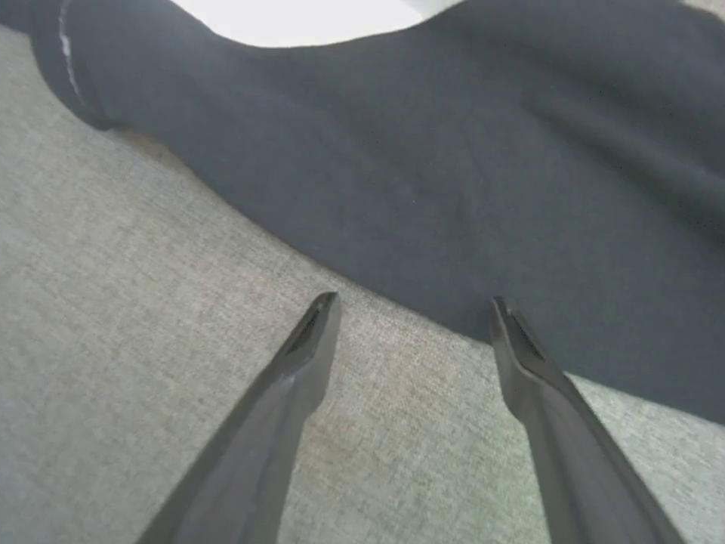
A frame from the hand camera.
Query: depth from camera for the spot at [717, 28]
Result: 0.12 metres
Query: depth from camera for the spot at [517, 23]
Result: 0.12 metres
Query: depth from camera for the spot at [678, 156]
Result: 0.11 metres
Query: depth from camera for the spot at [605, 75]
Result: 0.12 metres
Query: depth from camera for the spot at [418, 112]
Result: 0.12 metres
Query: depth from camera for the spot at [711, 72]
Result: 0.11 metres
